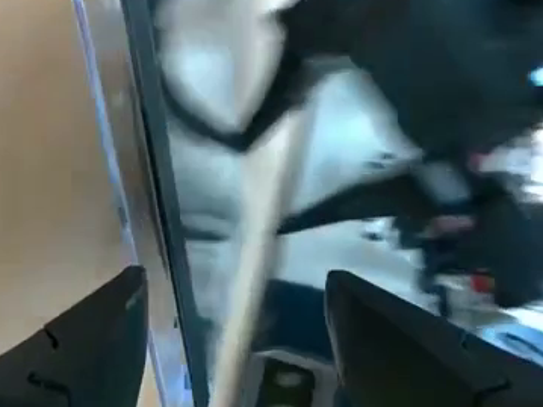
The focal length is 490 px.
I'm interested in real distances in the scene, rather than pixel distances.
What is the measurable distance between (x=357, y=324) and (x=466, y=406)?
0.095ft

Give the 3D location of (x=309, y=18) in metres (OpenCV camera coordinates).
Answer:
(0.015, -0.075, 0.203)

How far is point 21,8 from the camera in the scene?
0.585 ft

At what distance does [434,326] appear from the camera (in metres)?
0.082

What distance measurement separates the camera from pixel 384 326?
8.3 cm

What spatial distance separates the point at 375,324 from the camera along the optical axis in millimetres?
86

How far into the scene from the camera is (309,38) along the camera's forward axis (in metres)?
0.206

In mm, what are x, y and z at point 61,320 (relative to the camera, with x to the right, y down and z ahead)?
(-33, 19, 74)

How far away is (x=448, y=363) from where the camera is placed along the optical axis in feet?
0.227

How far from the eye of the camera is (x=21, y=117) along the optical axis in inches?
7.13

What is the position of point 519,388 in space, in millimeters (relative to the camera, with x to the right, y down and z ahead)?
(30, 22, 64)

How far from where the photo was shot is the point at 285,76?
0.728 feet

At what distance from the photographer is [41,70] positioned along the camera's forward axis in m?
0.189
